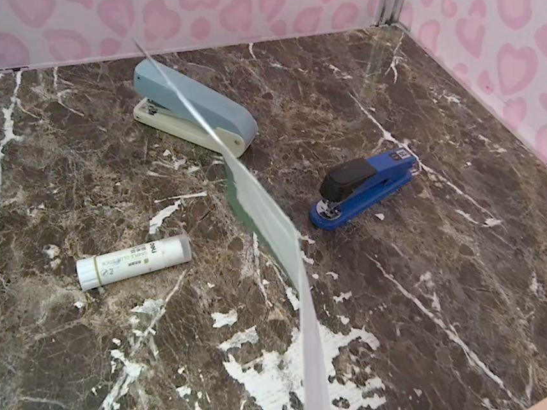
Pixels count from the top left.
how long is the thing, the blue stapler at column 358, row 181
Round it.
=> Estimated 14 centimetres.
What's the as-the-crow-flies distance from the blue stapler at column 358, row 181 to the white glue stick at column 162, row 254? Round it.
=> Just about 21 centimetres.
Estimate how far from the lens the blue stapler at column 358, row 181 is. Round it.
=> I'd estimate 45 centimetres.
